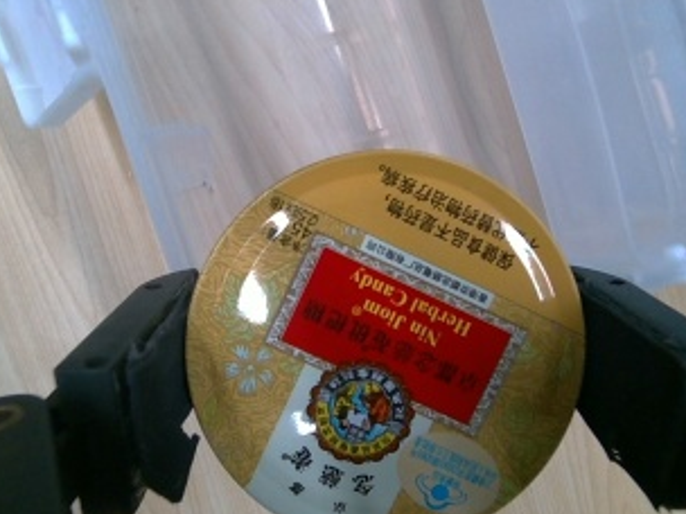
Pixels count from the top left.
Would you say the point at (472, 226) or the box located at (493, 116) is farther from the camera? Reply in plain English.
Of the two, the point at (472, 226) and the box located at (493, 116), the farther is the box located at (493, 116).
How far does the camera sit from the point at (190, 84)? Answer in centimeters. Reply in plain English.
From the lens, the point at (190, 84) is about 23.6 cm away.
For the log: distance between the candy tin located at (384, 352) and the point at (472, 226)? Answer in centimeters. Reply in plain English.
The 3D distance between the candy tin located at (384, 352) and the point at (472, 226) comes to 2.5 cm.
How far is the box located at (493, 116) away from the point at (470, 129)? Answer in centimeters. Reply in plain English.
A string stretched from the box located at (493, 116) to the point at (470, 129) would measure 1.6 cm.
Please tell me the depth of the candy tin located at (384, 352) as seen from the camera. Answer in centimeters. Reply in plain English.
The camera sees the candy tin located at (384, 352) at a depth of 8.1 cm.
